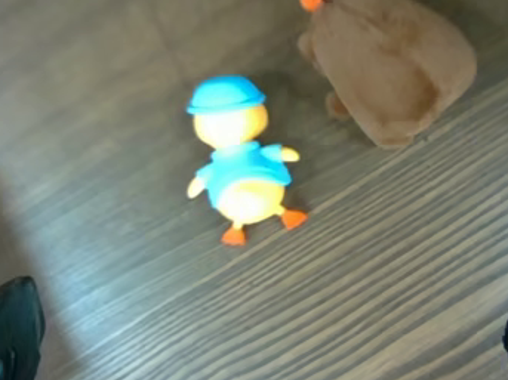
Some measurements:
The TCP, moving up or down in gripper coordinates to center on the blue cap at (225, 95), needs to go 4.4 cm down.
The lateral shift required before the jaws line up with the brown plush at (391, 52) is 6.1 cm right.
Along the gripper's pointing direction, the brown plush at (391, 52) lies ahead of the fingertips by 19.8 cm.
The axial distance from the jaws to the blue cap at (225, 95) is 22.8 cm.
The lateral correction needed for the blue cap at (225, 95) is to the left.
